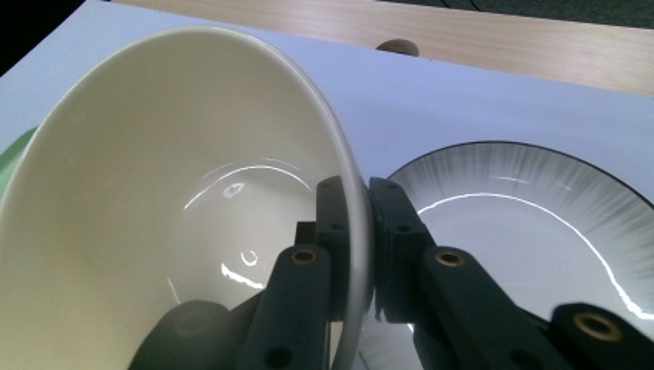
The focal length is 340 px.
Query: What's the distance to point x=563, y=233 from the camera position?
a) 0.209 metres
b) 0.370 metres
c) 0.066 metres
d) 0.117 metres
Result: a
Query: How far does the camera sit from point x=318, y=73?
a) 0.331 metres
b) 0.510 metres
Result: a
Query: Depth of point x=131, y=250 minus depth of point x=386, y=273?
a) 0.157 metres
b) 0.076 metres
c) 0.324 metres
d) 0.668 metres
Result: b
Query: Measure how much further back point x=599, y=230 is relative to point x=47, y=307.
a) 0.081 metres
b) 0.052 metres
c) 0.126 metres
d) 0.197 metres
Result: a
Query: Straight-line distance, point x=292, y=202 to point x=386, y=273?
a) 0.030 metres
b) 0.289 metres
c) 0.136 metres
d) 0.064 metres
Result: d
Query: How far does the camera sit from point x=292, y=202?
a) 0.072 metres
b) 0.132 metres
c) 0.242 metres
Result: b
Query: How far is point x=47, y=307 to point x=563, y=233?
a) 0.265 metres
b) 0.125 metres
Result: a
